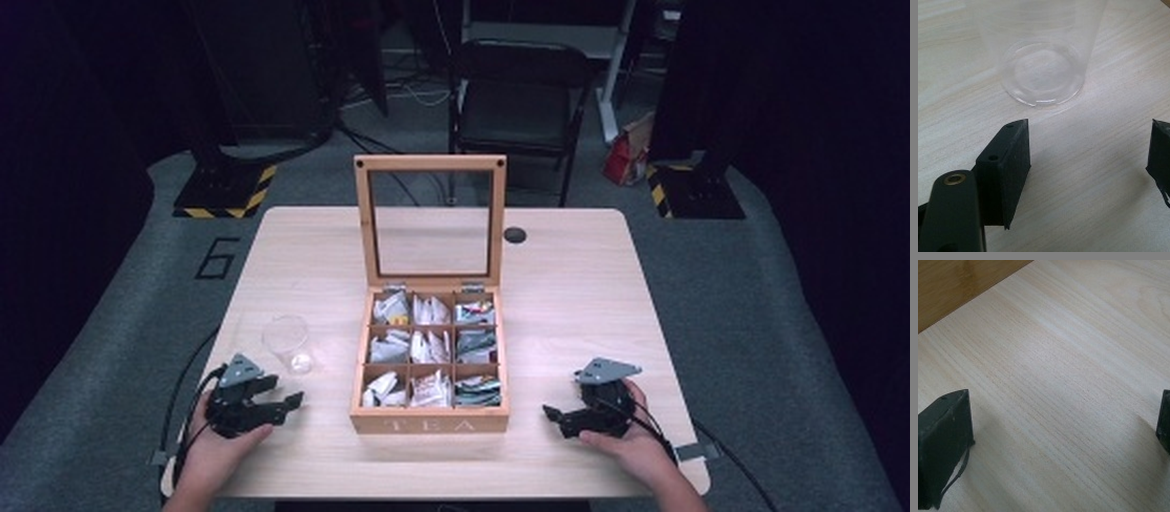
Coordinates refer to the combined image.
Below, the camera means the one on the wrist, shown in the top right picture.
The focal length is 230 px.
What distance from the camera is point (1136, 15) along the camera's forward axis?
0.518 feet

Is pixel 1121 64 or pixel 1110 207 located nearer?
pixel 1110 207

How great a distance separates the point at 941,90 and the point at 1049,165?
0.075m

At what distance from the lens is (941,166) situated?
0.114m

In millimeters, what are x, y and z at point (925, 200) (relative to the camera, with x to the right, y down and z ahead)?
(-52, 33, 107)

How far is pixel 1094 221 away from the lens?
98 mm

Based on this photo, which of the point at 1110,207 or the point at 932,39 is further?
the point at 932,39

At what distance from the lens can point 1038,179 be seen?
108mm

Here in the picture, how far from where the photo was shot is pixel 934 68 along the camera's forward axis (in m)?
0.142

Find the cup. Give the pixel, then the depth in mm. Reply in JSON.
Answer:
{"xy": [1042, 70], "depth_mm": 97}

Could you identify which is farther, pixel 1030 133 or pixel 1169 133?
pixel 1030 133

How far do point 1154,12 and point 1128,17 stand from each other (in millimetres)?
21

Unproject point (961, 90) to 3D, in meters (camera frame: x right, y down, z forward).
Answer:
(-0.045, -0.020, 0.134)

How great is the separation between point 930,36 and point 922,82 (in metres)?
0.037

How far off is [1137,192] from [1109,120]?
0.040 metres

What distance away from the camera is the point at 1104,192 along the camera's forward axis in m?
0.103

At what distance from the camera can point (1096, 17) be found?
0.276 ft

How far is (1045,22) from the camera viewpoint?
0.239 ft
